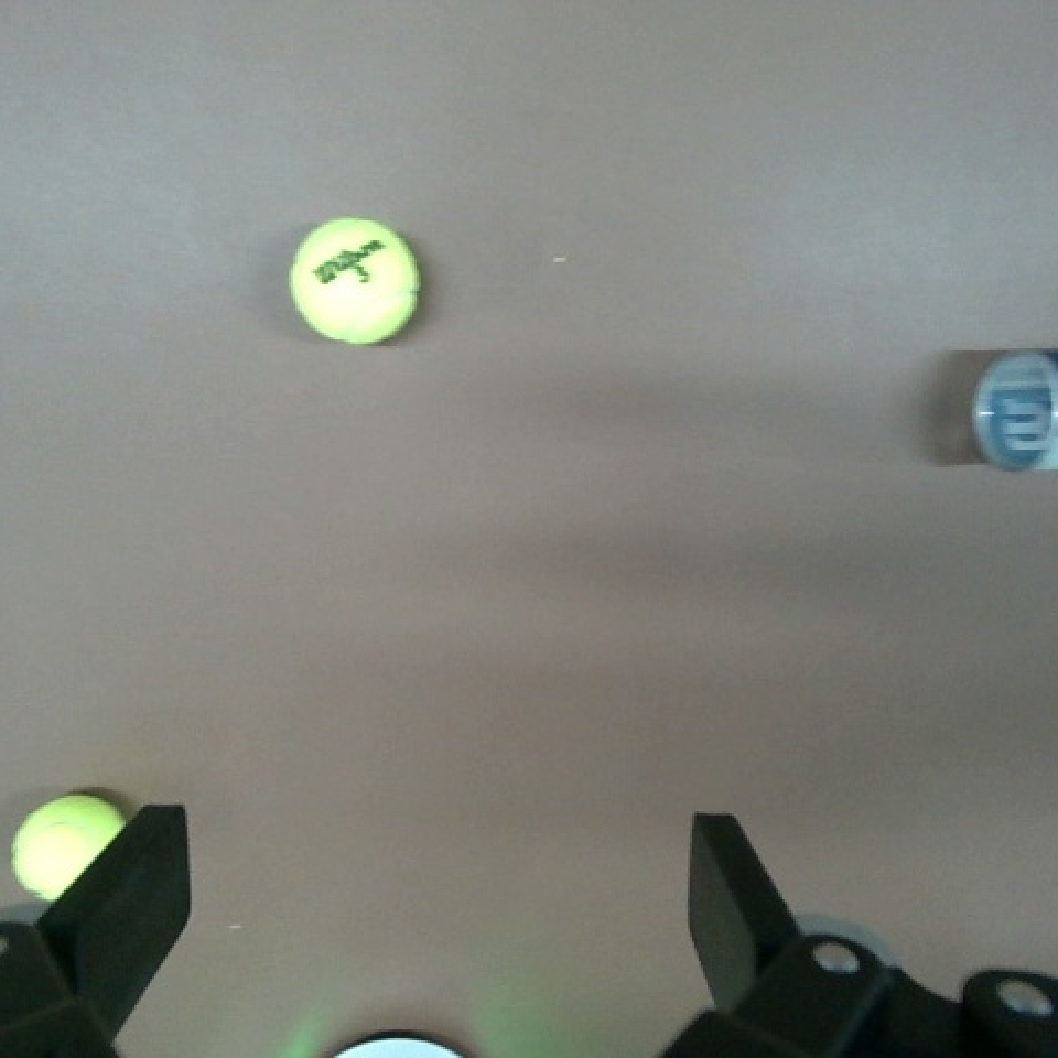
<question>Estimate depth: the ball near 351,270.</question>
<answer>about 45.5 centimeters</answer>
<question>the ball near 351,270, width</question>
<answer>about 6.9 centimeters</answer>
